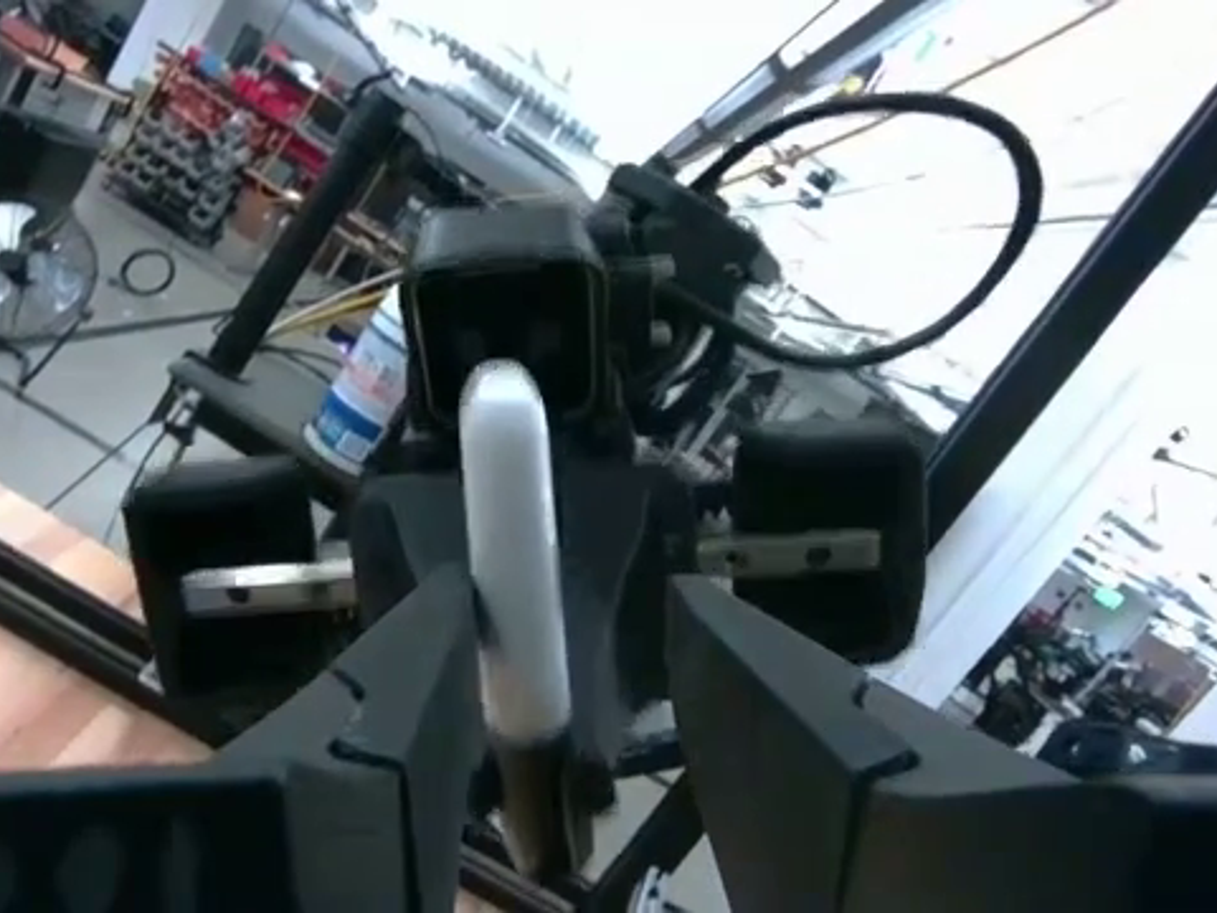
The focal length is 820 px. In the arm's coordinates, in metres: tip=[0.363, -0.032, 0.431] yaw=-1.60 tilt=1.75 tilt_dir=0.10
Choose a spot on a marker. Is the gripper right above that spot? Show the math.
Marker: at (513, 559)
Going straight down, the gripper lands at: (533, 675)
Offset right in the image ≈ -0.011 m
Offset up in the image ≈ 0.002 m
Image right, in the arm's axes = (cos(yaw), sin(yaw)) = (cos(-1.60), sin(-1.60)) = (-0.029, -1.000)
Image up, in the arm's axes = (-sin(yaw), cos(yaw)) = (1.000, -0.029)
Move = offset right * image right + offset up * image up = -0.011 * (-0.029, -1.000) + 0.002 * (1.000, -0.029) = (0.002, 0.011) m
Target = tip + move = (0.363, -0.032) + (0.002, 0.011) = (0.365, -0.021) m
Length of the move = sqrt(0.002^2 + 0.011^2) = 0.011 m
Lined up (within 0.02 m)? 0.011 < 0.02, so yes
